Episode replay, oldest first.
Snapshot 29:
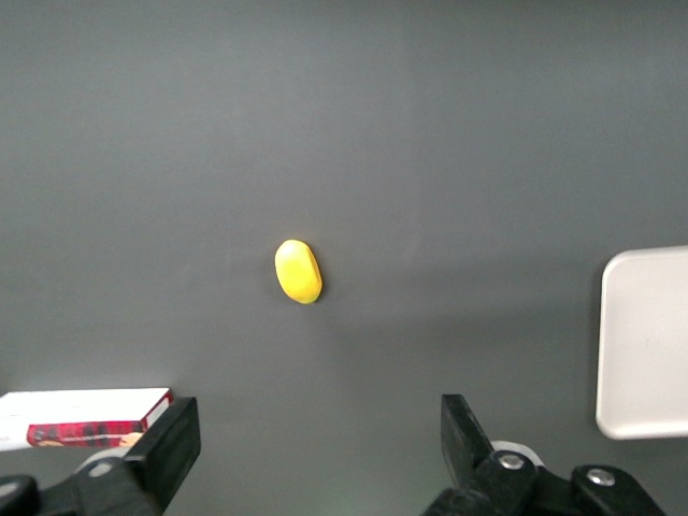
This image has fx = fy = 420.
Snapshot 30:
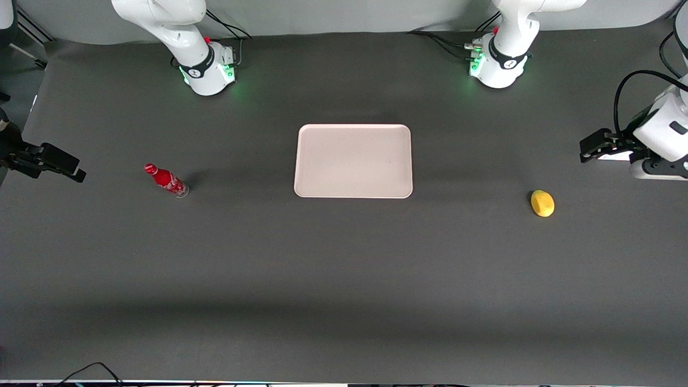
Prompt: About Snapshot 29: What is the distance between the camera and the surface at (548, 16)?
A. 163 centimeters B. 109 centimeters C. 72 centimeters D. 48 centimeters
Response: D

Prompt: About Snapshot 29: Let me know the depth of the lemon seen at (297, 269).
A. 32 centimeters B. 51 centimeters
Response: B

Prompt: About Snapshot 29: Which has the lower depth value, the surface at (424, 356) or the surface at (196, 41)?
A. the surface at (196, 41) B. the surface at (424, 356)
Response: A

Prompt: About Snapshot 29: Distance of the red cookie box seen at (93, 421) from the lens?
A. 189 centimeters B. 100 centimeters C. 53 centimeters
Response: C

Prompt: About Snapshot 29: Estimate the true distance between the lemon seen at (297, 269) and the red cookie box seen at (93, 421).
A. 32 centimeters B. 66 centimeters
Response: A

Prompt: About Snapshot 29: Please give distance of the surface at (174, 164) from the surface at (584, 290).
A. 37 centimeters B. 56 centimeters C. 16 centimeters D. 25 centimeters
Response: B

